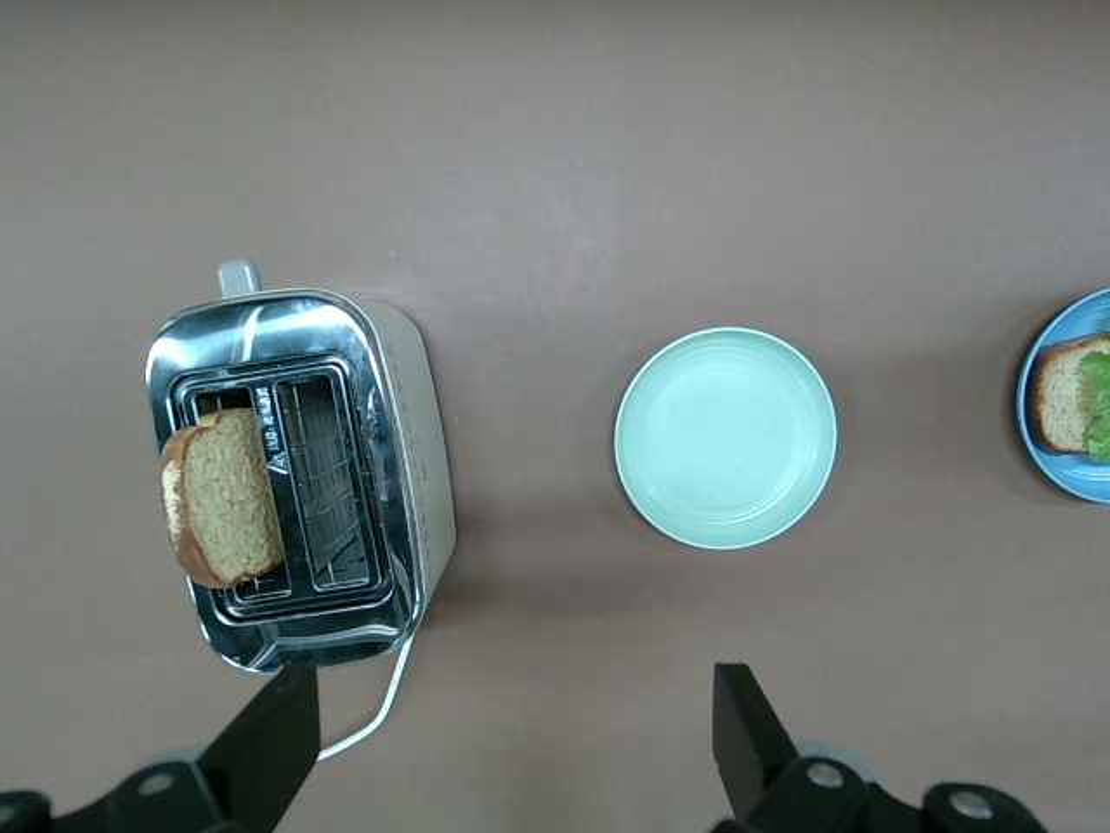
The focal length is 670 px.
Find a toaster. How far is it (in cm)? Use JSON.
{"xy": [330, 368], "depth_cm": 42.1}
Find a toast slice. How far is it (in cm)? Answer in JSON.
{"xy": [217, 495], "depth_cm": 40.5}
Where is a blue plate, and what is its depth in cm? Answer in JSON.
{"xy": [1072, 472], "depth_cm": 61.4}
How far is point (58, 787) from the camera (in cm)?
64.6
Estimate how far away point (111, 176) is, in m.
0.577
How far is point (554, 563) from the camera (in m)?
0.629
